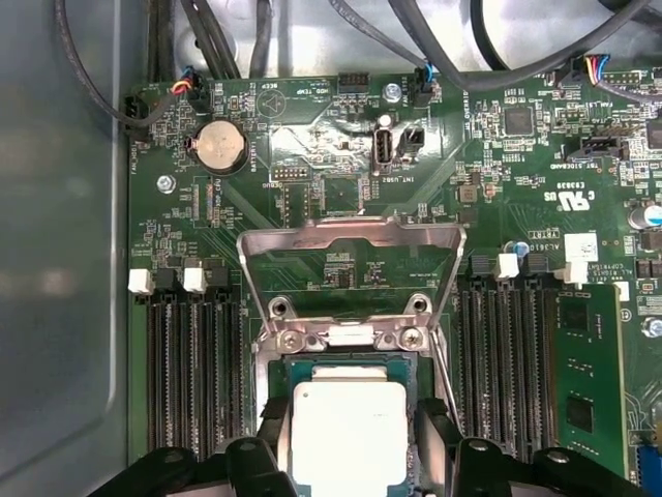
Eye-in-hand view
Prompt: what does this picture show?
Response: it shows a computer motherboard seen from above, with black gripper fingers around the processor at its socket.

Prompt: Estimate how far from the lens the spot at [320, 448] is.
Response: 15.3 centimetres

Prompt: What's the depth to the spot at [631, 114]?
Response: 16.8 centimetres

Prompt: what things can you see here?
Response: a green motherboard, a processor, an open metal socket frame, memory slots, a green memory module, a round coin battery, cables and black gripper fingers.

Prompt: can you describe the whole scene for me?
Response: a green circuit board sits inside a grey metal case, with a square silver-topped processor at the bottom centre and a metal frame raised open above it. there are banks of dark memory slots on both sides, with a green module standing in the right bank. cables run across the top, and black gripper fingers reach in from the bottom edge.

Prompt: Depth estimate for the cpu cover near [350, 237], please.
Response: 16.7 centimetres

